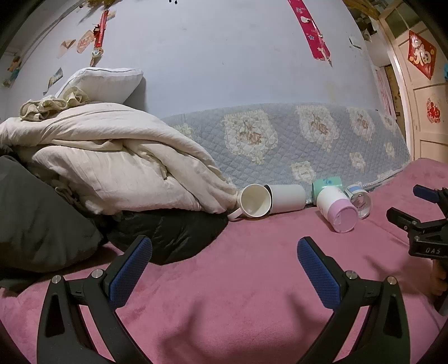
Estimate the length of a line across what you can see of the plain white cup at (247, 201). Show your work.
Actual size: about 7.6 cm
Edges: (246, 186), (250, 217)
Size in the image = sqrt((250 - 246)^2 + (217 - 186)^2) = 31 px
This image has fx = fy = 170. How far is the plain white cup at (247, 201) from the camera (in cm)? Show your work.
Distance = focal length * actual size / size in the image = 170 * 7.6 / 31 = 41.7 cm
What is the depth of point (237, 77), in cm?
62.6
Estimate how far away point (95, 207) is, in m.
0.26
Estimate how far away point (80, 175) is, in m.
0.22
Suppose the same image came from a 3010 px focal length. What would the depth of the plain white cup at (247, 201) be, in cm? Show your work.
Distance = focal length * actual size / size in the image = 3010 * 7.6 / 31 = 737.9 cm
